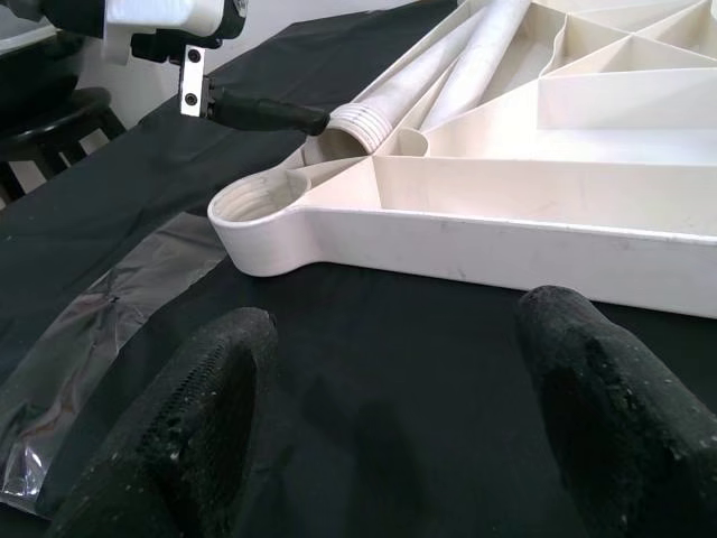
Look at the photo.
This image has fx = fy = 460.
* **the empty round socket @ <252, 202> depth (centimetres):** 28.8
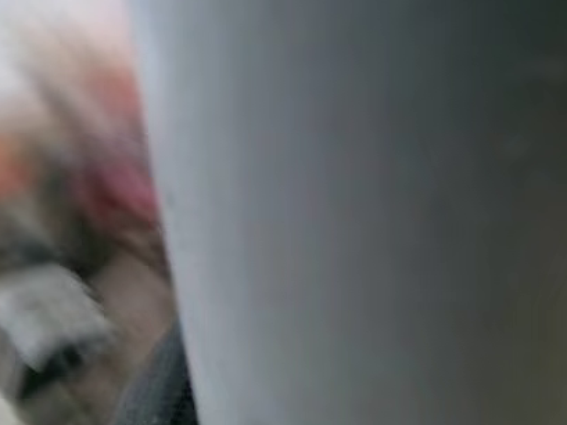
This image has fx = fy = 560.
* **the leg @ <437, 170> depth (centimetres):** 4.8
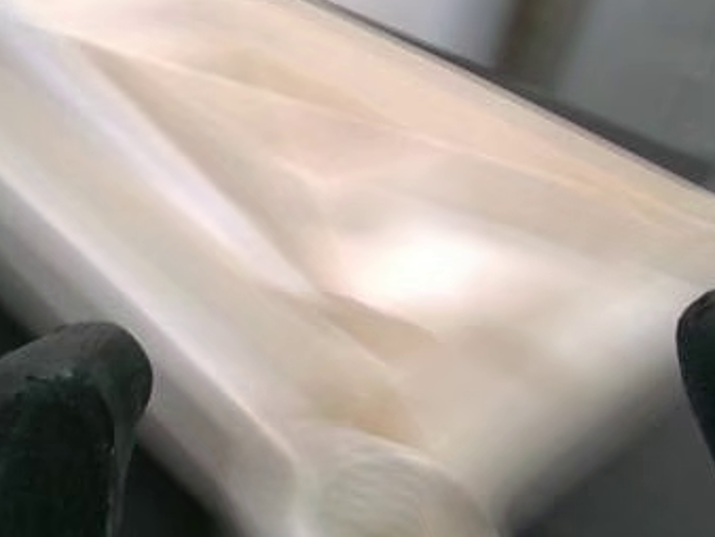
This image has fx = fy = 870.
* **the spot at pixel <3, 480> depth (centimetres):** 6.7
